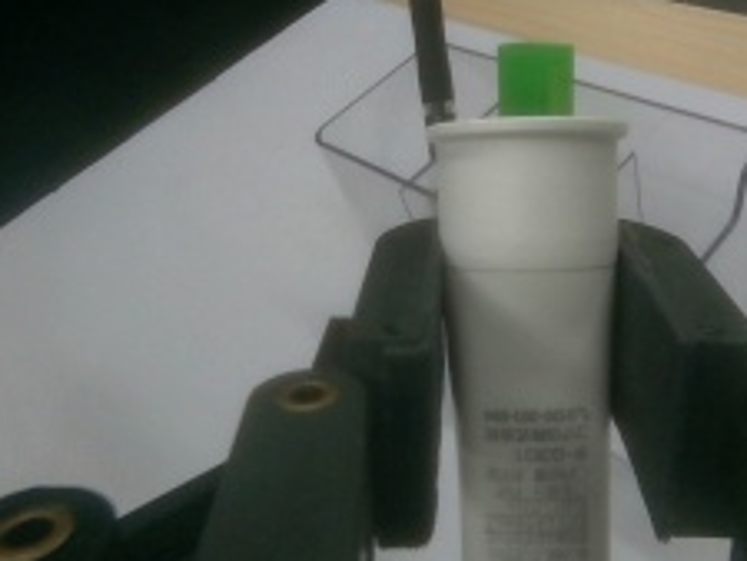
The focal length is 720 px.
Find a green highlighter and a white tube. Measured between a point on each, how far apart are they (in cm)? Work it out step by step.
Green highlighter: pixel (532, 78), depth ~ 22.1 cm
White tube: pixel (526, 330), depth ~ 7.6 cm
Offset in the image plane ~ 5.9 cm
Depth offset = 22.1 - 7.6 = 14.5 cm
Distance = sqrt(offset in the image plane**2 + depth offset**2) = sqrt(5.9**2 + 14.5**2) = 15.7 cm
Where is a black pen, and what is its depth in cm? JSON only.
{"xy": [426, 31], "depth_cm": 24.9}
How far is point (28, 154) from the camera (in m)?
0.713
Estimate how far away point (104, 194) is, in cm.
43.2
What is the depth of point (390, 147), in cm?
25.9
